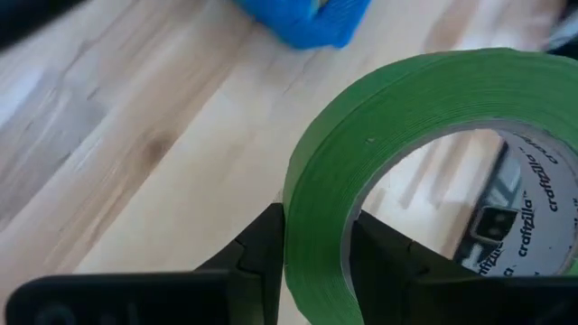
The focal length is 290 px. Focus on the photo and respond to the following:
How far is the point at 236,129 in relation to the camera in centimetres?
22.6

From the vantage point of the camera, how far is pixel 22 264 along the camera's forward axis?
0.558ft

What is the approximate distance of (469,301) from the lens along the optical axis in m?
0.042

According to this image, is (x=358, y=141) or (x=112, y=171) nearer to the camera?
(x=358, y=141)

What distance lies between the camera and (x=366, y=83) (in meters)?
0.090

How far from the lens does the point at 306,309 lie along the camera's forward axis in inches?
4.00

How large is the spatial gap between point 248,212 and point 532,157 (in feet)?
0.590

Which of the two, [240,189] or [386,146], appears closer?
[386,146]

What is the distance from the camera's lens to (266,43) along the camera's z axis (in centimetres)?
23.6

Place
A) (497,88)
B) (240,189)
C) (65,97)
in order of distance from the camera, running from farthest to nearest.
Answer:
(240,189) → (65,97) → (497,88)

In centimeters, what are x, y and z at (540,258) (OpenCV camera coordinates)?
(9.5, 3.5, 11.0)

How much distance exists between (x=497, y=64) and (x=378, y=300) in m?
0.072

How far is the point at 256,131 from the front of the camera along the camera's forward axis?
0.233 m

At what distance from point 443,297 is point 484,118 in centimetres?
5.9

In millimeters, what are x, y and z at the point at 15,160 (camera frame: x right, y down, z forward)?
(-160, -3, 169)

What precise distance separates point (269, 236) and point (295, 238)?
0.74 inches

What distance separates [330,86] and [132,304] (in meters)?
0.252

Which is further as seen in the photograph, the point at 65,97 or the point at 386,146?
the point at 65,97

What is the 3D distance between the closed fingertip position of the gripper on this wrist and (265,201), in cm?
13.3

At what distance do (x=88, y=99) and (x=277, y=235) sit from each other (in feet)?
0.565

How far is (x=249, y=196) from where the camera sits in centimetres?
23.2

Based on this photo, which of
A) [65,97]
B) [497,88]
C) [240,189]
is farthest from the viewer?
[240,189]

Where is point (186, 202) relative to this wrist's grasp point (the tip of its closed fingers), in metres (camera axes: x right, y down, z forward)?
(-0.086, 0.008, 0.102)

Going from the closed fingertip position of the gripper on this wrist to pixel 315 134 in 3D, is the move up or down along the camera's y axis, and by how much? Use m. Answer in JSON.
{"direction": "up", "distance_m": 0.029}

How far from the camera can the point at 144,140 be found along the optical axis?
0.199 m

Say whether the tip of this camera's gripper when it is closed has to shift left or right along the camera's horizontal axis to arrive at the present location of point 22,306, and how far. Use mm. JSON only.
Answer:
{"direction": "left", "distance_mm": 43}

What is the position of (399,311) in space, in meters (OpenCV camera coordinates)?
(0.024, 0.032, 0.063)
